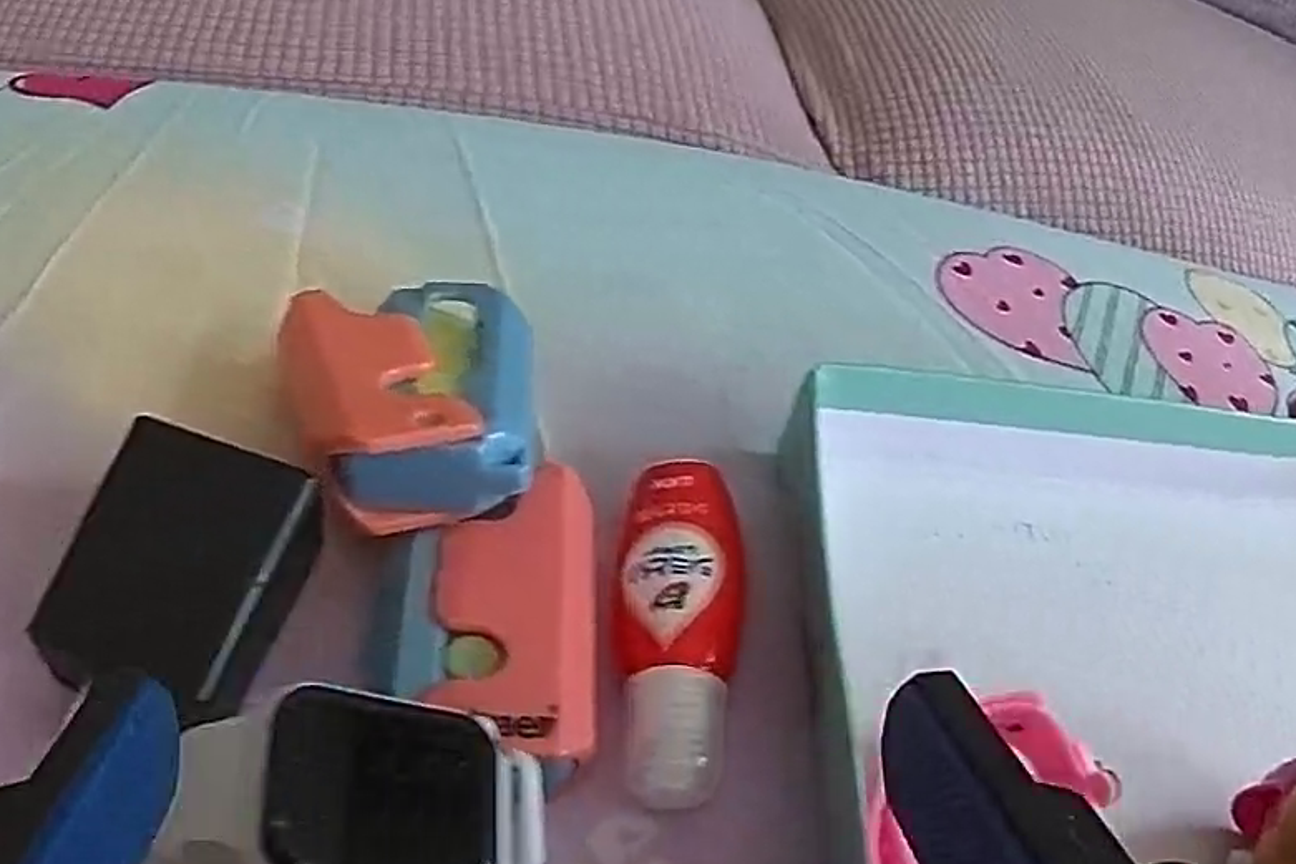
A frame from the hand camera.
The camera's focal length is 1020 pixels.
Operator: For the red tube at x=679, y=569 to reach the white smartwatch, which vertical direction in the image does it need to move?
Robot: Down.
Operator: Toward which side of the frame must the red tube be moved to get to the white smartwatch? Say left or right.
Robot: Left.
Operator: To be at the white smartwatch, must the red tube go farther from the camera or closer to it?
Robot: Closer.
